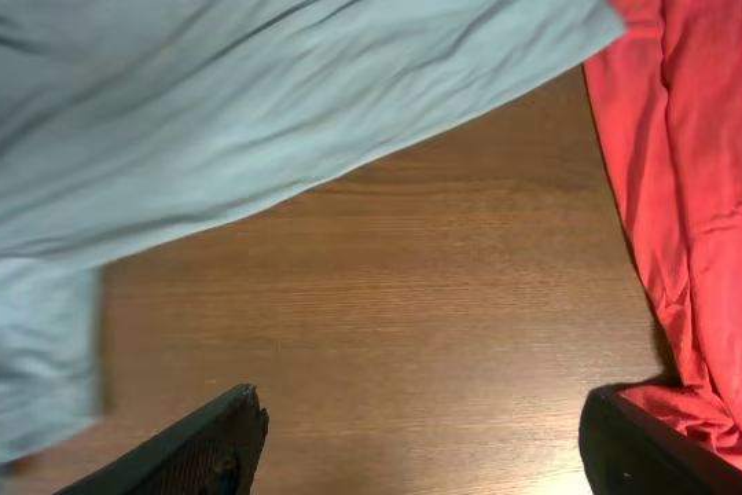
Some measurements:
Operator: Please estimate how far the fabric near (724, 84) lies ahead of the gripper tips along its pointing axis.
Options: 13 centimetres | 32 centimetres | 20 centimetres
Robot: 32 centimetres
Operator: In the gripper frame, how far must I translate up or down so I'm aligned with the fabric near (724, 84)?
Options: up by 4 centimetres | down by 4 centimetres
Robot: up by 4 centimetres
Operator: Which side of the fingers is the fabric near (724, 84) on, and how far over?
Options: right by 25 centimetres | left by 25 centimetres
Robot: right by 25 centimetres
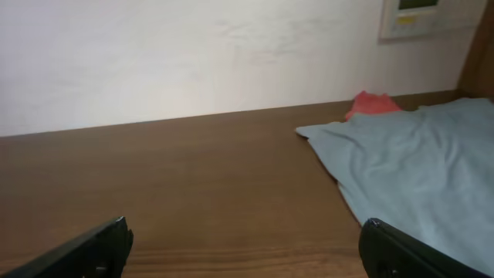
Operator: Please estimate how far the fabric near (409, 159) lies ahead of the gripper tips along its pointing axis.
Options: 11 centimetres | 7 centimetres | 25 centimetres | 16 centimetres
Robot: 25 centimetres
Operator: Which side of the fingers is the fabric near (409, 159) on, and how far over?
Options: left by 24 centimetres | right by 24 centimetres
Robot: right by 24 centimetres
